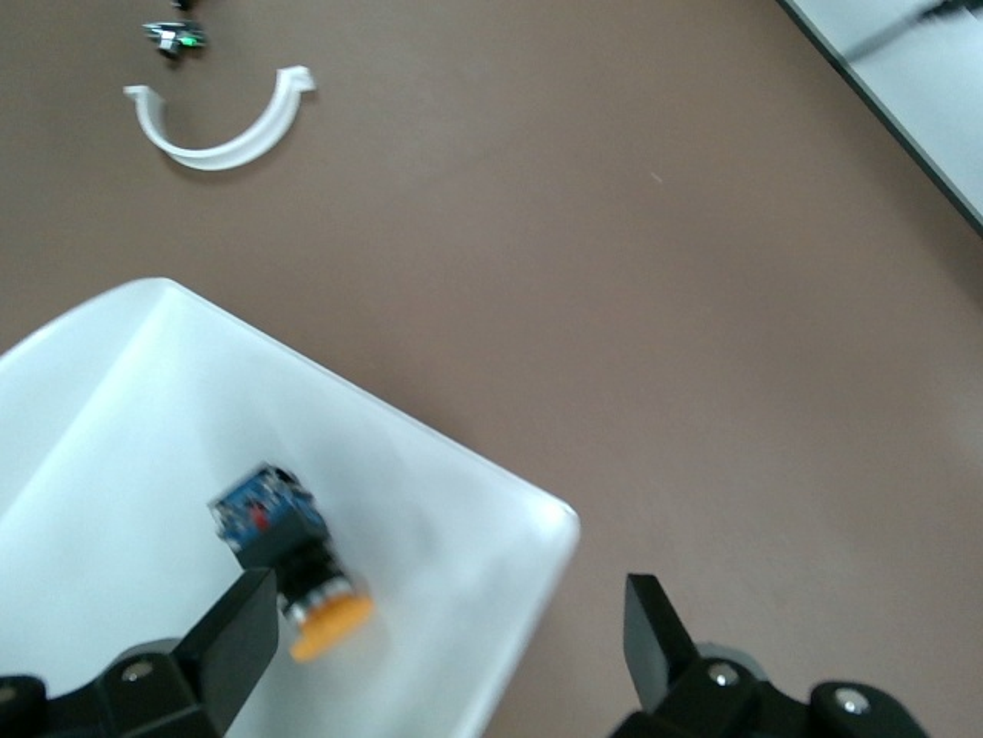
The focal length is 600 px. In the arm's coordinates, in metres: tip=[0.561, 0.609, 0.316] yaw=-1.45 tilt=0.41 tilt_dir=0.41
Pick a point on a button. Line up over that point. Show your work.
Button: at (284, 551)
Spot straight below the gripper: (502, 566)
Error right in the image ~ -0.093 m
Error up in the image ~ 0.008 m
Image right, in the arm's axes = (cos(yaw), sin(yaw)) = (cos(-1.45), sin(-1.45)) = (0.121, -0.993)
Image up, in the arm's axes = (-sin(yaw), cos(yaw)) = (0.993, 0.121)
Move = error right * image right + error up * image up = -0.093 * (0.121, -0.993) + 0.008 * (0.993, 0.121) = (-0.003, 0.093) m
New position = tip + move = (0.561, 0.609) + (-0.003, 0.093) = (0.558, 0.702) m
Distance to move = sqrt((-0.003)**2 + 0.093**2) = 0.093 m
Already lined up (within 0.02 m)? 0.093 >= 0.02, so no
